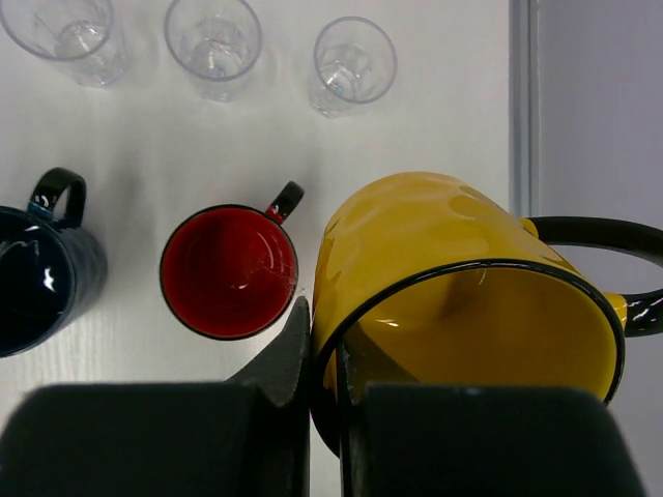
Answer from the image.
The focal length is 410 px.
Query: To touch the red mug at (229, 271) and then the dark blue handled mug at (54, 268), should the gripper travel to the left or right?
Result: Left
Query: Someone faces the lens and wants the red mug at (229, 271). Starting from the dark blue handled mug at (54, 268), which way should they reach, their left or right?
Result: Left
